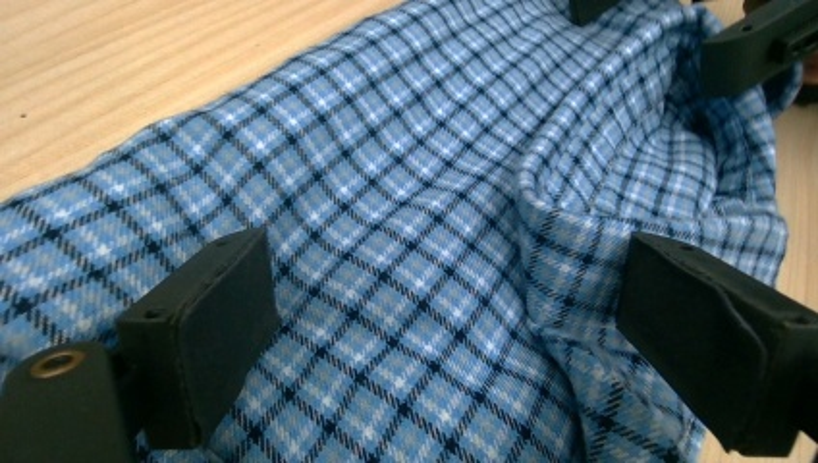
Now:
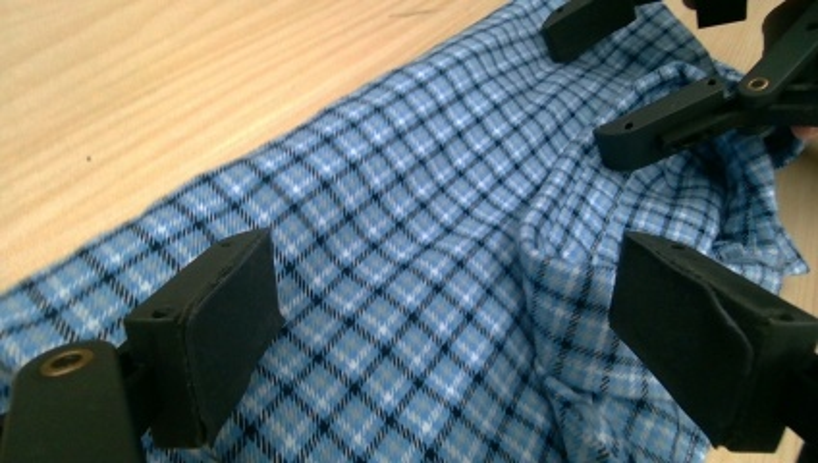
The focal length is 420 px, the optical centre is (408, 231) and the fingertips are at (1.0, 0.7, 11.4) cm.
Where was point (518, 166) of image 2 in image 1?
[505, 114]
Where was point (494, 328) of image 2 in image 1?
[496, 299]
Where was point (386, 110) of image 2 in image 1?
[358, 57]
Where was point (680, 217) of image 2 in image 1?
[680, 170]
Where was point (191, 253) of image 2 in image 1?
[156, 218]
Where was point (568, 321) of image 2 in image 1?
[573, 277]
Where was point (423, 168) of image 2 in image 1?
[398, 121]
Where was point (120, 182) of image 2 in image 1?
[61, 140]
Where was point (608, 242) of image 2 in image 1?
[606, 193]
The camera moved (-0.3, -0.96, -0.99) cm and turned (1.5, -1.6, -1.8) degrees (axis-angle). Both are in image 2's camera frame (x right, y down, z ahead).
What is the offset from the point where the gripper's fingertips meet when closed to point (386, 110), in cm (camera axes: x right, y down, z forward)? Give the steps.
Same point in image 1: (358, 57)
Lens distortion: small
With the camera's turn undone = (358, 57) rotated by (-1.5, 1.6, 1.8) degrees = (376, 69)
Disparity in y = 69 - 110 = -41 px
Pixels from centre = 69 - 231 = -162 px
Depth = (focal length · move down - pixels from centre · move ahead) / disparity = (420 · (-0.96) - (-162) · (-0.99)) / (-41) = (-403.2 - 160.38) / (-41) = -563.58 / (-41) = 13.7 cm
Right of the camera = (x - centre x) · depth / focal length = (386 - 408) · 13.7 / 420 = -0.7 cm
Down from the camera = (y - centre y) · depth / focal length = (110 - 231) · 13.7 / 420 = -3.9 cm
Offset = (right, down, depth) - fingertips = (-0.7, -3.9, 13.7) - (1.0, 0.7, 11.4) = (-1.7, -4.6, 2.3) cm
Between the fingers? no
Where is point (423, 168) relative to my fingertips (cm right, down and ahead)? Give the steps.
Same point in image 1: (398, 121)
Lens distortion: small
With the camera's turn undone = (398, 121) rotated by (-1.5, 1.6, 1.8) degrees = (413, 133)
Disparity in y = 133 - 168 = -35 px
Pixels from centre = 133 - 231 = -98 px
Depth = (focal length · move down - pixels from centre · move ahead) / disparity = (420 · (-0.96) - (-98) · (-0.99)) / (-35) = (-403.2 - 97.02) / (-35) = -500.22 / (-35) = 14.3 cm
Right of the camera = (x - centre x) · depth / focal length = (423 - 408) · 14.3 / 420 = 0.5 cm
Down from the camera = (y - centre y) · depth / focal length = (168 - 231) · 14.3 / 420 = -2.1 cm
Offset = (right, down, depth) - fingertips = (0.5, -2.1, 14.3) - (1.0, 0.7, 11.4) = (-0.5, -2.8, 2.9) cm
Between the fingers? no
